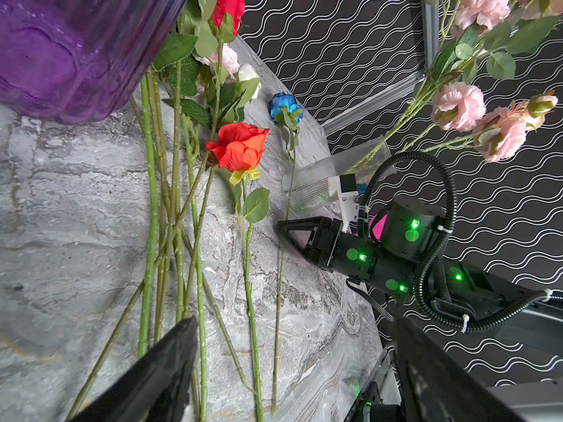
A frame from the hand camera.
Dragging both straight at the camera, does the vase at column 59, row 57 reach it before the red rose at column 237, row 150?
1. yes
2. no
1
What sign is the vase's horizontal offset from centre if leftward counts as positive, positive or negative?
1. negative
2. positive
2
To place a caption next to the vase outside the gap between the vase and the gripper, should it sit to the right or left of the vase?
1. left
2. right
1
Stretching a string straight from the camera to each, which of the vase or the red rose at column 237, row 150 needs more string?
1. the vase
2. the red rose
2
